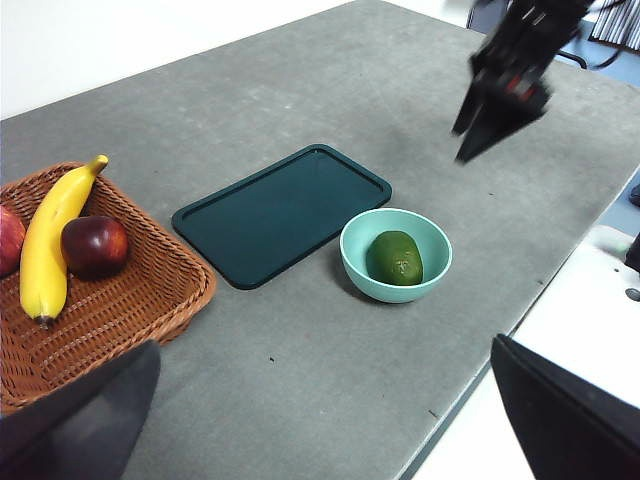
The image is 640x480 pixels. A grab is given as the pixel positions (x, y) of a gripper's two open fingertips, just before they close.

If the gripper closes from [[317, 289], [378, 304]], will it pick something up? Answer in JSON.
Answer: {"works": false, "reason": "finger_hits_object"}

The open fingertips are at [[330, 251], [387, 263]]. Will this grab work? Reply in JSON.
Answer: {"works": true}

